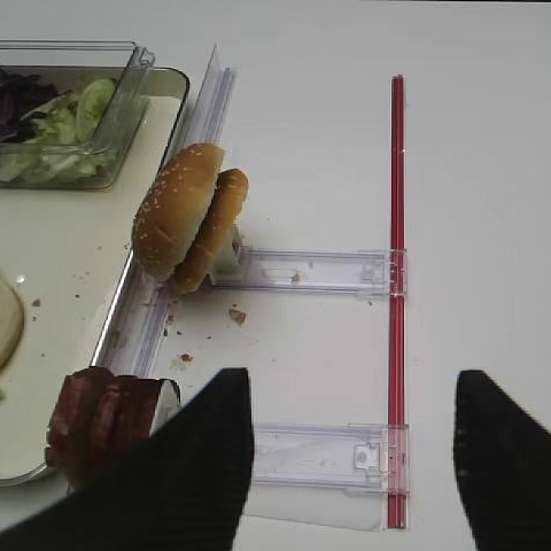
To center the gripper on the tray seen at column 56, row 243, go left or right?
Easy: left.
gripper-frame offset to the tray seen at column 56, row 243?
Move 217 millimetres to the left, 69 millimetres down and 292 millimetres forward.
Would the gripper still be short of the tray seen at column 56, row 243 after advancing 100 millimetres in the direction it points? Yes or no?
Yes
